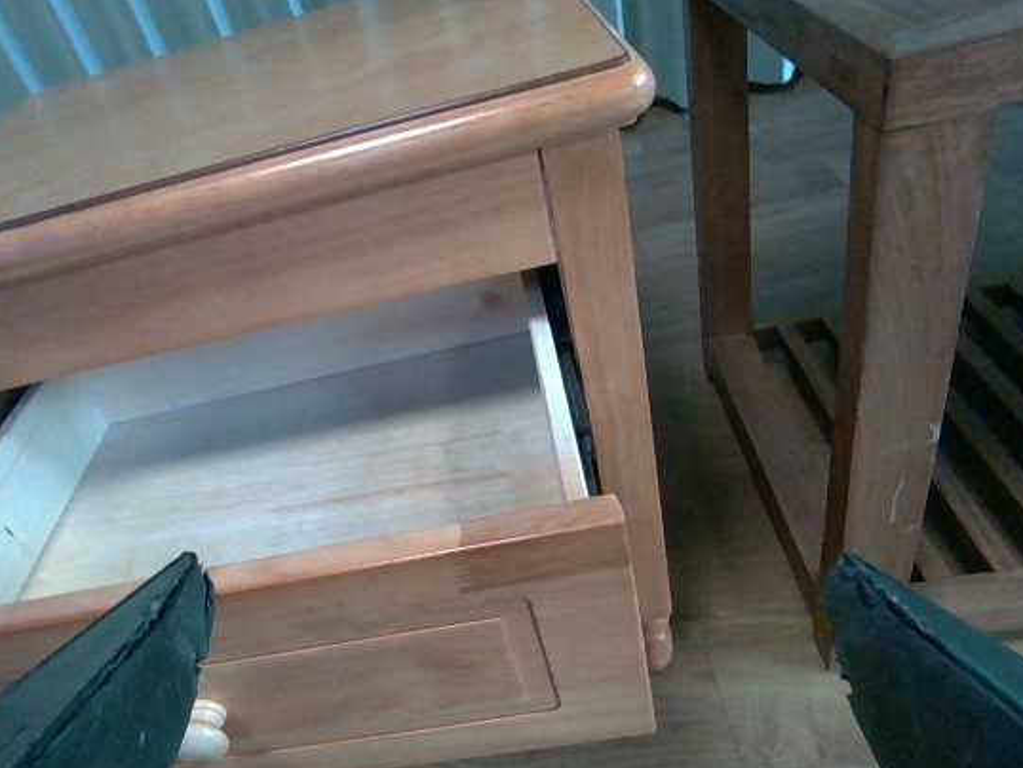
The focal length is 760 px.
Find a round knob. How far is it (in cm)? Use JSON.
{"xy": [204, 744], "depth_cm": 30.6}
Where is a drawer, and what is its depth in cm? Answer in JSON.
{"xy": [369, 474], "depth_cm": 46.7}
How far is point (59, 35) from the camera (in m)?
1.48
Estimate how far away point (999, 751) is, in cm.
7.3
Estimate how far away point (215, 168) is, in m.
0.36
